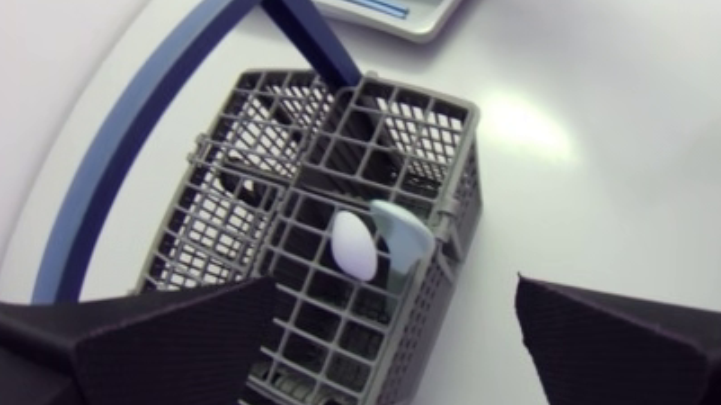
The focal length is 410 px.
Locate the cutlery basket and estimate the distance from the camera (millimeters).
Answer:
(382,92), 202 millimeters

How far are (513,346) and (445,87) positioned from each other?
21.3 centimetres

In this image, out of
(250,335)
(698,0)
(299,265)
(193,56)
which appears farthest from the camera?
(698,0)

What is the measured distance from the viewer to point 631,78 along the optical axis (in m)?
0.276

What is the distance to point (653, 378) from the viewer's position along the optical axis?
0.045 meters

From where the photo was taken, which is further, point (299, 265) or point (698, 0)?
point (698, 0)

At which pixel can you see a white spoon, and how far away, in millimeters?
(353, 242), 145 millimeters

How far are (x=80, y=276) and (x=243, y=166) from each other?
0.128 m

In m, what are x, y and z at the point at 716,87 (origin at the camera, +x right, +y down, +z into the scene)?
(0.309, -0.098, 0.244)

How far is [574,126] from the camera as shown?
279 millimetres

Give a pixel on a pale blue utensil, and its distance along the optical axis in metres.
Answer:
(403,231), 0.136 metres

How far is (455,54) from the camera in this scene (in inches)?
13.31

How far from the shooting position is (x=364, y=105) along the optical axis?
207mm

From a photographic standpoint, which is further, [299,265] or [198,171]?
[198,171]

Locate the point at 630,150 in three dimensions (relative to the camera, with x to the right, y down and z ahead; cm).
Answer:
(20.3, -3.8, 25.8)

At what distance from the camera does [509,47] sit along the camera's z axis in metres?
0.324

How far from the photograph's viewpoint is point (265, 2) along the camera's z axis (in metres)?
0.140

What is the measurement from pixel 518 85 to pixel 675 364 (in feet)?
1.002

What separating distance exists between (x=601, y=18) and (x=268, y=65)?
34.0cm

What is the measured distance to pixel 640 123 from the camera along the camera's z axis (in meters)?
0.261
